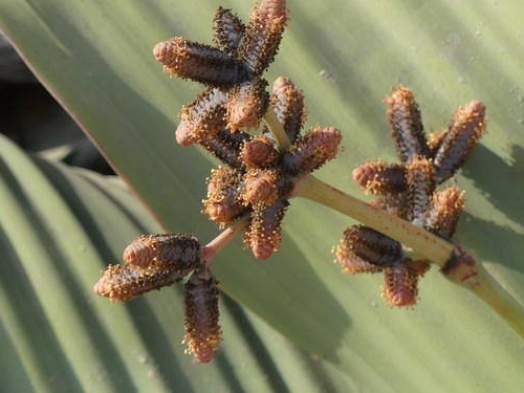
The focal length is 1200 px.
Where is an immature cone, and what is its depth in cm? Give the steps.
Location: (201, 315)
Edges: (201, 266), (202, 362)
Size in pixels = √((202 - 201)² + (362 - 266)²) = 96 px
Actual size ≈ 2.5 cm
Distance = focal length · actual size / size in pixels = 1200 · 2.5 / 96 = 31.2 cm
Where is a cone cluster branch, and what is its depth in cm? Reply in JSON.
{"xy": [287, 174], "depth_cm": 29.8}
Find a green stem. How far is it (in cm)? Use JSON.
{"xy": [477, 285], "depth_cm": 34.3}
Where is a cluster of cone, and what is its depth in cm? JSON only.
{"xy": [239, 156], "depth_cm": 30.7}
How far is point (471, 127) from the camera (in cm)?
37.4
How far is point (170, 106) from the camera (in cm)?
39.7
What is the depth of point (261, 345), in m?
0.418
